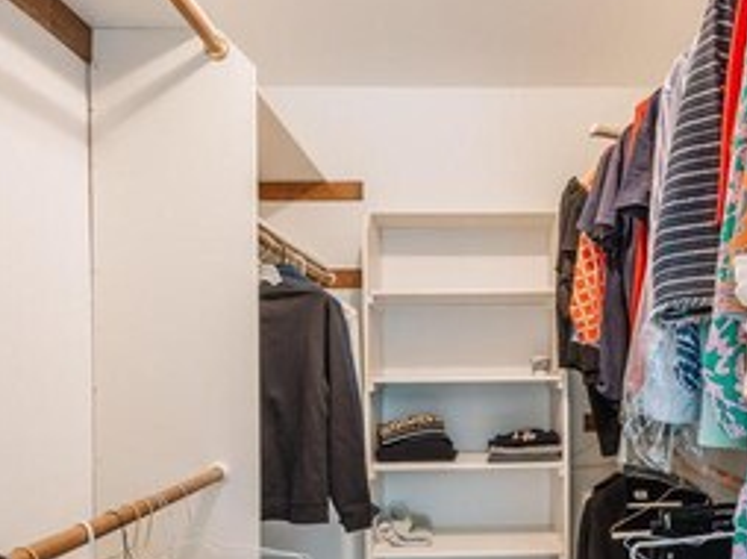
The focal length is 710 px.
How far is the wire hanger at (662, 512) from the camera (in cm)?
177.0
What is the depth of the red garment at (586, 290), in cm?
185.8
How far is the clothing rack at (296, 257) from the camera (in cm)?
222.1
